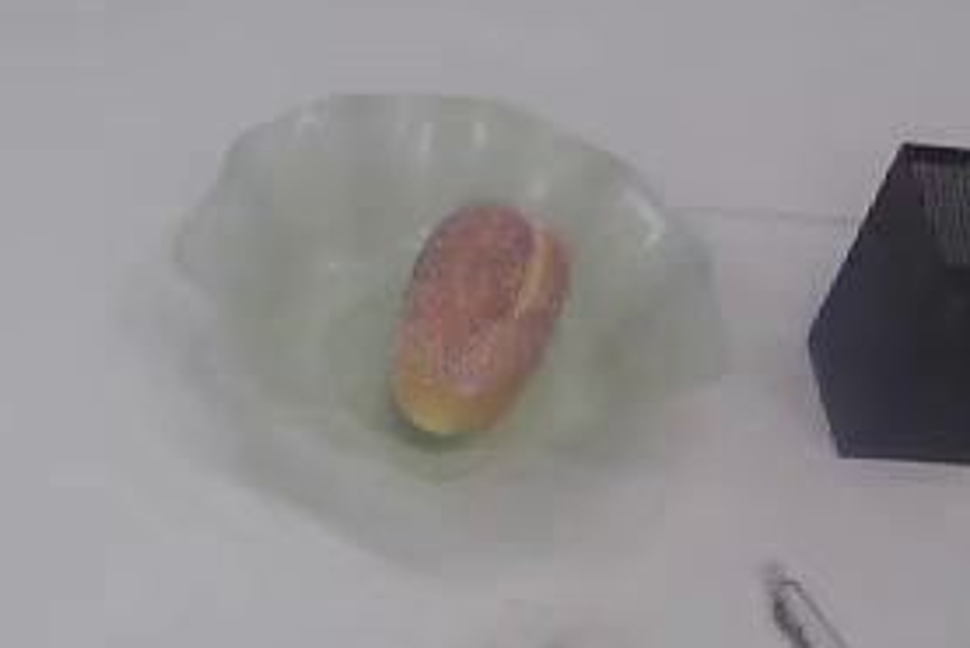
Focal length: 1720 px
how wide the bread @ column 485, row 299 is? Tell me briefly.
Looks like 5.9 cm.
The bread @ column 485, row 299 is how far from the camera? Tell me briefly.
66.1 cm or so.
